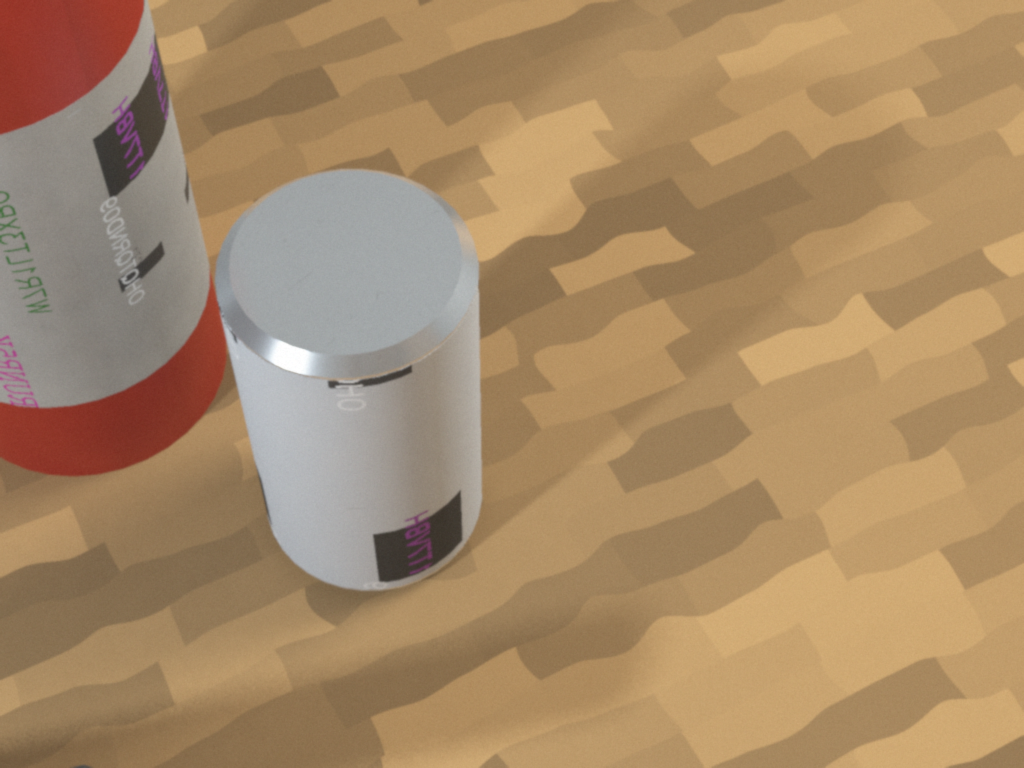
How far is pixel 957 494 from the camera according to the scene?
52.4 centimetres

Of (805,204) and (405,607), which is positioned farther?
(805,204)

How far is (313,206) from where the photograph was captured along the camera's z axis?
42.9 centimetres

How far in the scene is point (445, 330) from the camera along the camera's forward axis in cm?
41.2

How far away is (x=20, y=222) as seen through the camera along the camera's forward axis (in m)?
0.424

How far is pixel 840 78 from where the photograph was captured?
0.621 metres

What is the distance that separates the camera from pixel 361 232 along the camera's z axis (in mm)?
424

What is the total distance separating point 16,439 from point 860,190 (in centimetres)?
29.7

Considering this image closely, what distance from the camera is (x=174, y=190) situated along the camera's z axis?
18.33 inches

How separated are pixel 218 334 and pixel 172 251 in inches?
2.50

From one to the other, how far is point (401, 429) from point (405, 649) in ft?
0.304

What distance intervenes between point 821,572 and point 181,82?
0.963ft

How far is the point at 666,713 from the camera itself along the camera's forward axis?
0.484 meters

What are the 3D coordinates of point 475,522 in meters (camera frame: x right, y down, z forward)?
(-0.011, 0.042, 0.511)

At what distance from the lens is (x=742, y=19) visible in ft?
2.093

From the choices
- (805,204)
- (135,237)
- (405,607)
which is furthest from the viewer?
(805,204)

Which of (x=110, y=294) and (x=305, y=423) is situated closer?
(x=305, y=423)

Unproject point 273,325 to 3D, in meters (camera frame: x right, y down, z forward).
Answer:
(-0.058, -0.014, 0.408)

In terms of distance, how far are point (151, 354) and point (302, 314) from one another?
3.90 inches

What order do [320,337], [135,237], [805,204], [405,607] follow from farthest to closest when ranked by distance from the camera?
[805,204], [405,607], [135,237], [320,337]

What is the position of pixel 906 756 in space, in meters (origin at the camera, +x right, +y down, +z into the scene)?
(0.112, 0.106, 0.477)

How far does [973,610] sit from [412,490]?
0.175 metres

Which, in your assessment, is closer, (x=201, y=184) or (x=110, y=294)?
(x=110, y=294)
